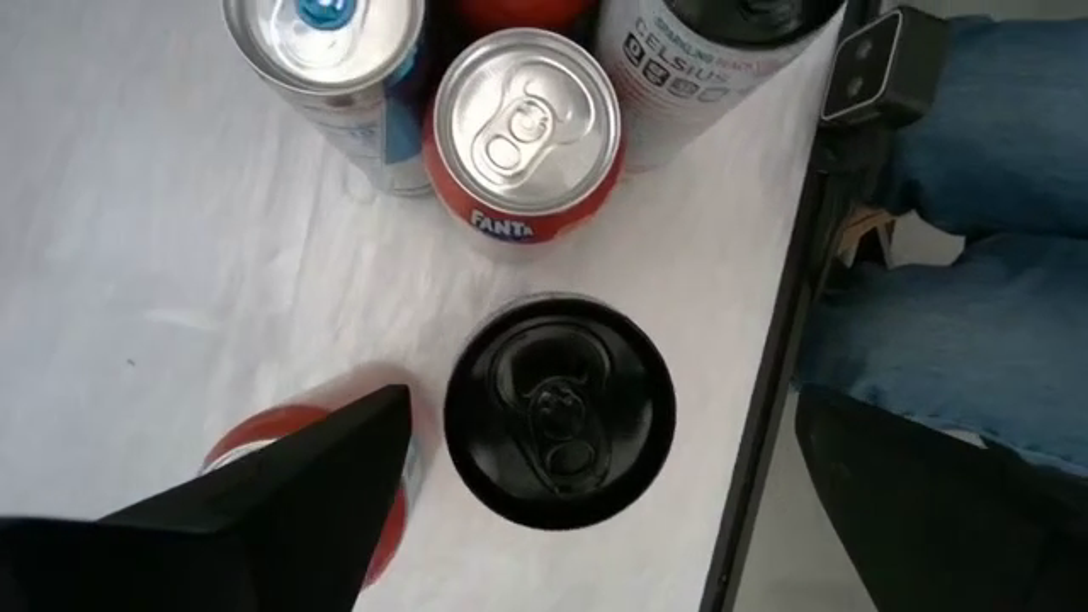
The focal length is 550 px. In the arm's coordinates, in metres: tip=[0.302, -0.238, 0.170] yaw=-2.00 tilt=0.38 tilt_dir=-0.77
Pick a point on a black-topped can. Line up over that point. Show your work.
Black-topped can: pixel (561, 405)
Where the gripper would land: (587, 398)
Gap right in the picture: about -0.006 m
Gap up in the picture: about -0.002 m
Picture right, in the arm's axes = (cos(yaw), sin(yaw)) = (cos(-2.00), sin(-2.00)) = (-0.416, -0.909)
Picture up, in the arm's axes = (-sin(yaw), cos(yaw)) = (0.909, -0.416)
Move = gap right * picture right + gap up * picture up = -0.006 * (-0.416, -0.909) + (-0.002) * (0.909, -0.416) = (0.001, 0.006) m
Goal = tip + move = (0.302, -0.238) + (0.001, 0.006) = (0.303, -0.232) m
Length of the move = sqrt(0.001^2 + 0.006^2) = 0.006 m
Lined up already (within 0.02 m)? 0.006 < 0.02, so yes
